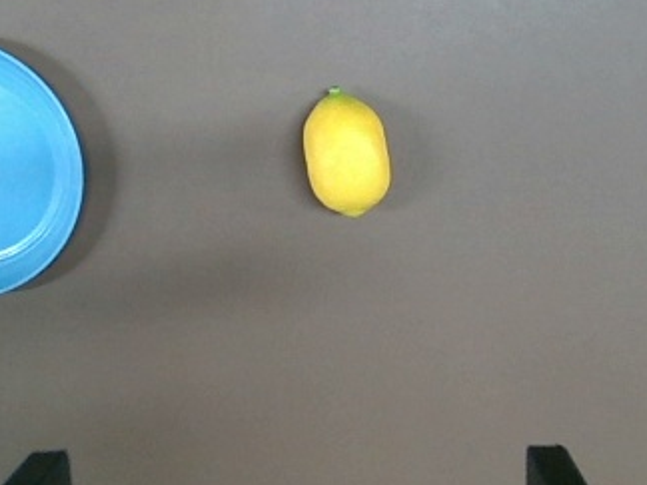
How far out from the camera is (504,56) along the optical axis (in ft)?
1.852

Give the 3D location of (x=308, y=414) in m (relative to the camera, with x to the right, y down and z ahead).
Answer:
(-0.012, 0.139, 0.645)

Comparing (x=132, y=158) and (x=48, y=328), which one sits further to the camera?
(x=48, y=328)

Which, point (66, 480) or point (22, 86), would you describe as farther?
point (22, 86)

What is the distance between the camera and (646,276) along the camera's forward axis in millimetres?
605

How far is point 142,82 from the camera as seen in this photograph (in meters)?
0.580

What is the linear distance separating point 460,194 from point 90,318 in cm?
30.9

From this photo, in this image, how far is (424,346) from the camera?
2.056 ft

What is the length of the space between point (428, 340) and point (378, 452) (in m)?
0.105

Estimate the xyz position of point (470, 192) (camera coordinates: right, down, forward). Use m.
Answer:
(0.113, -0.039, 0.592)

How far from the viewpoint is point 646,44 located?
55.8 centimetres

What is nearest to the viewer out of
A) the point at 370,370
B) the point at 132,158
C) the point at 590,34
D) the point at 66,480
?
the point at 66,480

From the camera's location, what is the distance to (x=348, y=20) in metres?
0.562

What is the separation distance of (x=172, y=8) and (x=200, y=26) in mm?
24

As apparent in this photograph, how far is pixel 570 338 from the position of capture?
2.035 ft

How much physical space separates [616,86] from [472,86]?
0.357 ft

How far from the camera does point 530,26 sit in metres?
0.558

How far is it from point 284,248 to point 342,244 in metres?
0.045

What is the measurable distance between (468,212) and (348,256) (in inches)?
3.91

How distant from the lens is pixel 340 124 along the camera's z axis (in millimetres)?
533

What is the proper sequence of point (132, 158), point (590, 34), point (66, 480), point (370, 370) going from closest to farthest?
point (66, 480)
point (590, 34)
point (132, 158)
point (370, 370)

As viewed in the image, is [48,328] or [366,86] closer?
[366,86]

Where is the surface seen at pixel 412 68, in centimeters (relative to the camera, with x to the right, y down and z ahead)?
(6.7, -13.1, 56.9)
